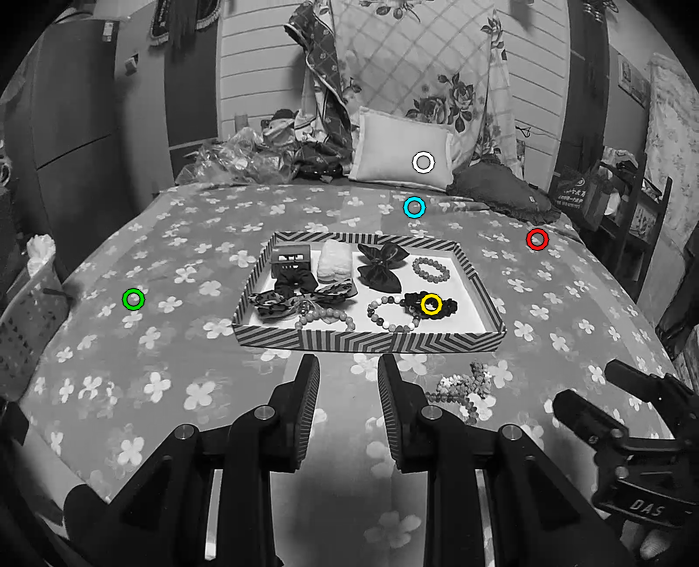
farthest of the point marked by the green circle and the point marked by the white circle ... The point marked by the white circle.
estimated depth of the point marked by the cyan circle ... 61.0 centimetres.
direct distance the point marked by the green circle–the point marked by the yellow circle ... 48.8 centimetres.
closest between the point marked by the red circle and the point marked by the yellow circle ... The point marked by the yellow circle.
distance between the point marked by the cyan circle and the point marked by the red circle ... 36.8 centimetres.
